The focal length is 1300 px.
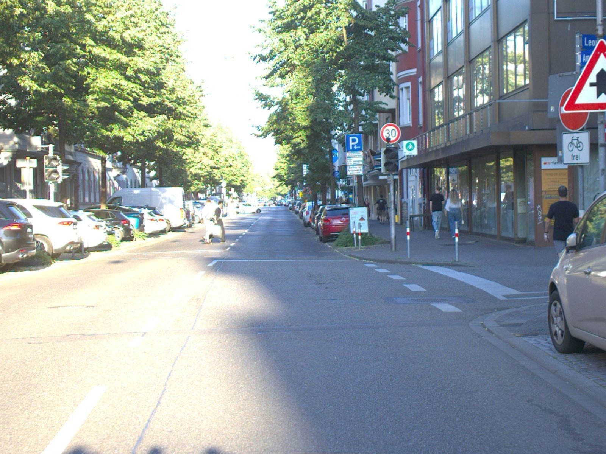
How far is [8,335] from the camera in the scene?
14.7m

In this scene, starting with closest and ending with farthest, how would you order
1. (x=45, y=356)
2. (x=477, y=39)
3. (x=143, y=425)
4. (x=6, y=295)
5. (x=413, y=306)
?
(x=143, y=425)
(x=45, y=356)
(x=413, y=306)
(x=6, y=295)
(x=477, y=39)

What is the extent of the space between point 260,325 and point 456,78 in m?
38.5

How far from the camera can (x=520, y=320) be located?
1562cm

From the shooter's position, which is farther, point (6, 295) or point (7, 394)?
point (6, 295)

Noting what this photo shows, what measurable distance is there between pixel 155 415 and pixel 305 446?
4.97 ft

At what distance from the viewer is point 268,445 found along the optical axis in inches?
319

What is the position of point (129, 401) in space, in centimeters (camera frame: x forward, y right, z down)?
(971, -130, 130)

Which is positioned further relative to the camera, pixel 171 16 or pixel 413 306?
pixel 171 16

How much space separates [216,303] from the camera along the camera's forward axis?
61.9 feet

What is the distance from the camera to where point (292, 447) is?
7.96m

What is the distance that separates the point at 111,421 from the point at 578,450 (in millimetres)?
3101

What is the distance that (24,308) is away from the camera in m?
18.5

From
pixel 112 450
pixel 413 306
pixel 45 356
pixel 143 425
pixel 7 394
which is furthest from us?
pixel 413 306

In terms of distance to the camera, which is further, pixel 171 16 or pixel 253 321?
pixel 171 16

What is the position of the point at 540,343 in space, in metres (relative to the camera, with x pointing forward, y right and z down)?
(13.43, 2.44, 1.19)

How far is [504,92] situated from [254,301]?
25150 millimetres

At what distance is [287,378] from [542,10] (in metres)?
25.5

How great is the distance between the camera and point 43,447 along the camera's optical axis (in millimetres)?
7936

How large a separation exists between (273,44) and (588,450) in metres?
38.9

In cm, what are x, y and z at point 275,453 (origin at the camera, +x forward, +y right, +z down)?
(774, -16, 134)

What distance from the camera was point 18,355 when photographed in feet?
42.0

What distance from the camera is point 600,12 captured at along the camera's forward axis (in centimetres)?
3473
